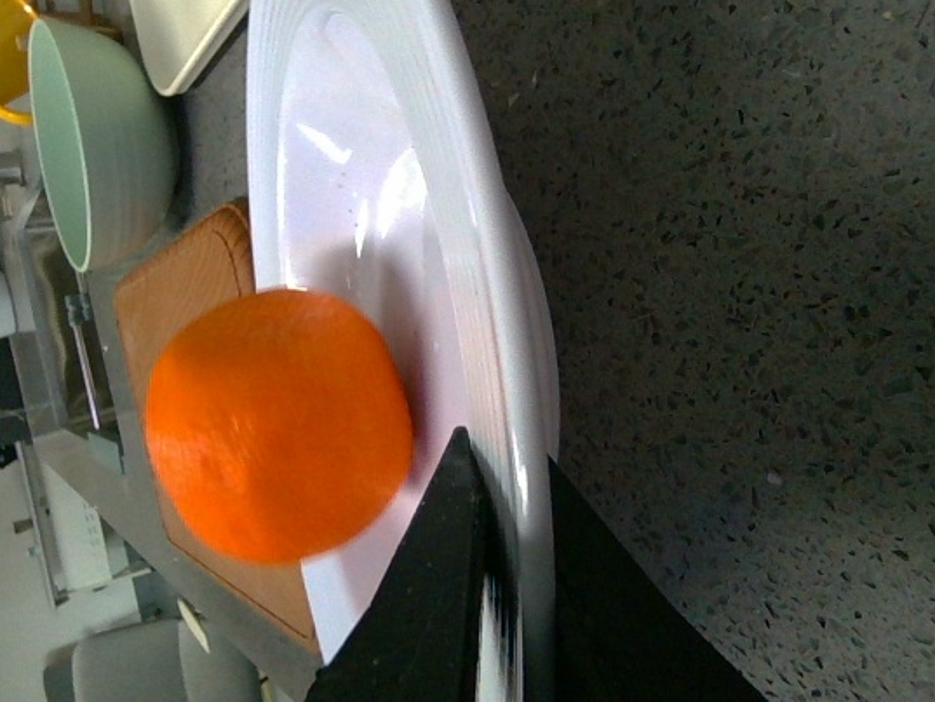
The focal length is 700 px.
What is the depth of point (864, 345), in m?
0.114
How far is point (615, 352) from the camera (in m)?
0.156
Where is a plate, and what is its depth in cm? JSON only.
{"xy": [383, 209], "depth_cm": 18.8}
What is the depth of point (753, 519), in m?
0.137
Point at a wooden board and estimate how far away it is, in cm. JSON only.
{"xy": [204, 267], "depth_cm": 33.9}
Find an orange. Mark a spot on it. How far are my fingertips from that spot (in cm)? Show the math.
Where the fingertips would meet: at (471, 448), depth: about 10.0 cm
Orange: at (279, 424), depth: about 15.5 cm
Ahead = object depth - fingertip depth = 15.5 - 10.0 = 5.5 cm
Right of the fingertips: about -3.9 cm
Down from the fingertips: about 0.7 cm
Total distance = sqrt(ahead^2 + right^2 + down^2) = sqrt(5.5^2 + (-3.9)^2 + 0.7^2) = 6.8 cm
